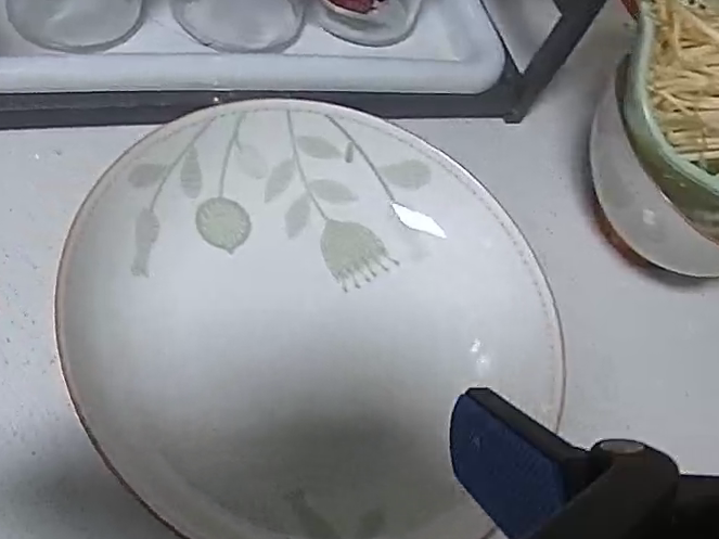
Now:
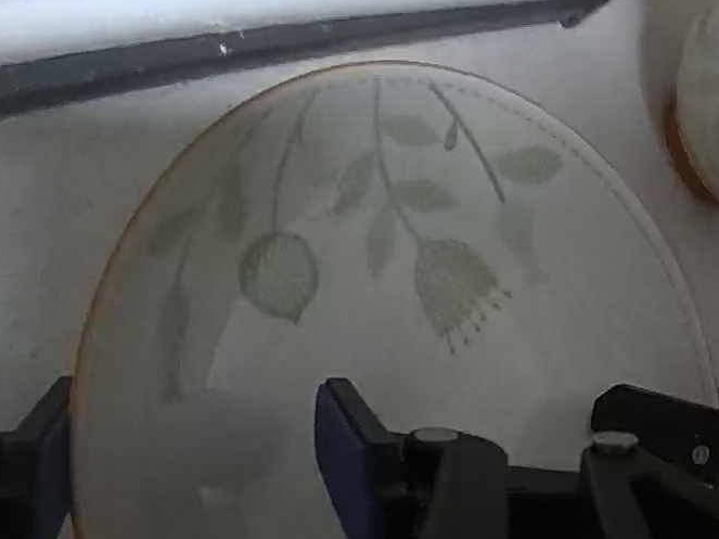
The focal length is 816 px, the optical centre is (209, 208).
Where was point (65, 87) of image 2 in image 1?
[122, 115]
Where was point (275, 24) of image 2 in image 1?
[254, 90]
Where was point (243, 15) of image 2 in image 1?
[231, 82]
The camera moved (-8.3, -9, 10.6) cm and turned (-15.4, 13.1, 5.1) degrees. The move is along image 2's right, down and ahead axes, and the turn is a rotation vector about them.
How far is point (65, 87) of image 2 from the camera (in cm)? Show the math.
In image 1: (122, 115)
Lens distortion: small
With the camera's turn undone = (122, 115) rotated by (15.4, -13.1, -5.1) degrees = (-110, -115)
Parallax in y = -115 - 87 = -202 px
Pixels from centre = -115 - 208 = -323 px
Depth = (focal length · move down - pixels from centre · move ahead) / parallax = (816 · (-9) - (-323) · 10.6) / (-202) = (-7344 - (-3423.8)) / (-202) = -3920.2 / (-202) = 19.4 cm
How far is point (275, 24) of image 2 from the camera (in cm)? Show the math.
In image 1: (254, 90)
Lens distortion: small
With the camera's turn undone = (254, 90) rotated by (15.4, -13.1, -5.1) degrees = (39, -149)
Parallax in x = 39 - 275 = -236 px
Pixels from centre = 39 - 209 = -170 px
Depth = (focal length · move right - pixels from centre · move ahead) / parallax = (816 · (-8.3) - (-170) · 10.6) / (-236) = (-6772.8 - (-1802)) / (-236) = -4970.8 / (-236) = 21.1 cm
